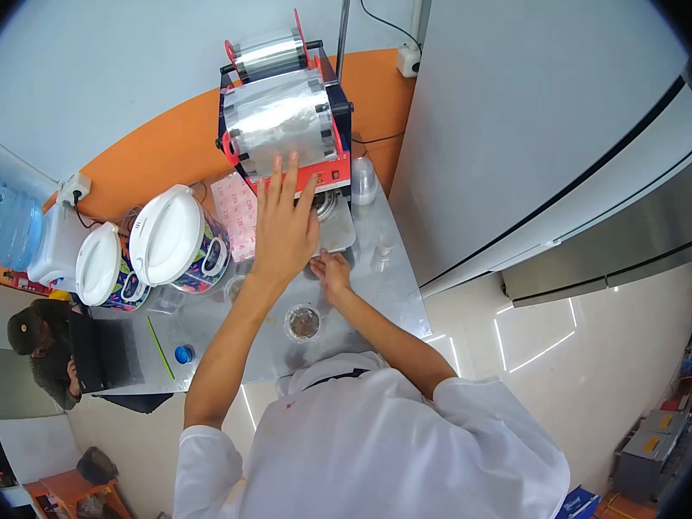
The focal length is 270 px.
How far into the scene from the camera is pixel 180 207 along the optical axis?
542 millimetres

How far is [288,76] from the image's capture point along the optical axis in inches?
11.38

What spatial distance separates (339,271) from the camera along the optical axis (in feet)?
1.762

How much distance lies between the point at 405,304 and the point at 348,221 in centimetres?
26.9

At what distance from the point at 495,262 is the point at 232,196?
2.554 ft

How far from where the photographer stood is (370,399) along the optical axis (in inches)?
12.10

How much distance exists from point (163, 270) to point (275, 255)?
38.2 centimetres

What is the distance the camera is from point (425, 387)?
1.300 feet

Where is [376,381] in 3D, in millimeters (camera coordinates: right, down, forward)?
(47, 183, 369)

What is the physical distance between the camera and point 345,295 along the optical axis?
513 mm

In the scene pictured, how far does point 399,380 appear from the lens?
39.6 centimetres

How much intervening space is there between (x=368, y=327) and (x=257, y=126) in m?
0.380

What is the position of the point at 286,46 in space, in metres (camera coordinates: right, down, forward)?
(-0.105, -0.391, 0.360)

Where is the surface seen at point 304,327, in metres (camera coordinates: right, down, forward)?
(-0.097, 0.159, 0.603)

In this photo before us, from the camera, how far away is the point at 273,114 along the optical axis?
291mm

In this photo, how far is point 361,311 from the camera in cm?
49.7
